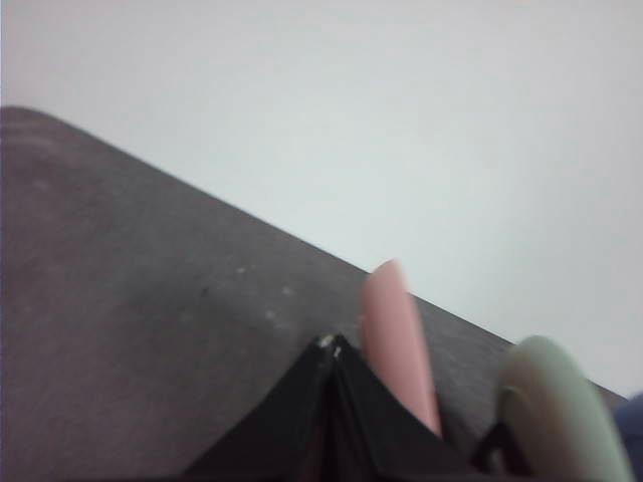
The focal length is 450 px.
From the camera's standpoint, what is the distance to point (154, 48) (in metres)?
0.654

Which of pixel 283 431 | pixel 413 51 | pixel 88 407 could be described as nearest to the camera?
pixel 283 431

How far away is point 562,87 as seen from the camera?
2.200 ft

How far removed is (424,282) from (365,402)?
73.6cm

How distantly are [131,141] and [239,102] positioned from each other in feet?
0.591

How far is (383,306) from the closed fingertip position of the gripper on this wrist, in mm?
169

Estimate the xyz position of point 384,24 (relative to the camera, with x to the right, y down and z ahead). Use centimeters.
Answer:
(7.7, -30.3, 63.8)

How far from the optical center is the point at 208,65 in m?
0.663

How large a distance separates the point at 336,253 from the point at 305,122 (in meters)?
0.225

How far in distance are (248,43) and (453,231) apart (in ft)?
1.419

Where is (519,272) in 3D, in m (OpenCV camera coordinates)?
(0.331, 0.054, 0.795)

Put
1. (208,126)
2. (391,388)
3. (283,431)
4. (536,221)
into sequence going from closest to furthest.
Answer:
(283,431) → (391,388) → (208,126) → (536,221)

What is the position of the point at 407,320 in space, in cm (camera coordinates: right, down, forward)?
(4.7, 4.8, 27.6)

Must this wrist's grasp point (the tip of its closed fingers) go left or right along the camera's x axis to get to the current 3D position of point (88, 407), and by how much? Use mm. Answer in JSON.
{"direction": "left", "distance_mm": 159}

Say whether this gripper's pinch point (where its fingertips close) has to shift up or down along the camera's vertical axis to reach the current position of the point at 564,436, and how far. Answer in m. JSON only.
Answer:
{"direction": "down", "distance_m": 0.097}

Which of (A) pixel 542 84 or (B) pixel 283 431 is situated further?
(A) pixel 542 84

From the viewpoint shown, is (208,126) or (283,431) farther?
(208,126)

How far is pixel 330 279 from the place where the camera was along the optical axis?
0.689 m

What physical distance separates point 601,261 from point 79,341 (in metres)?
0.789

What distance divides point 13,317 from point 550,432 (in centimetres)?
38.7

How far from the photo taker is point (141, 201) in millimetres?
596

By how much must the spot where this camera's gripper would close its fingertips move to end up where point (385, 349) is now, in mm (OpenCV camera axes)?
(32, 34, 144)

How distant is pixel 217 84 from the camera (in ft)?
2.208

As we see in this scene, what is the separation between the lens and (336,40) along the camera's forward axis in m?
0.647

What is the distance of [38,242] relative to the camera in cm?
42.1

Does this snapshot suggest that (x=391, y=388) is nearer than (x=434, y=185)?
Yes

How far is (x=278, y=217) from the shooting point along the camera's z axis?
75.4cm
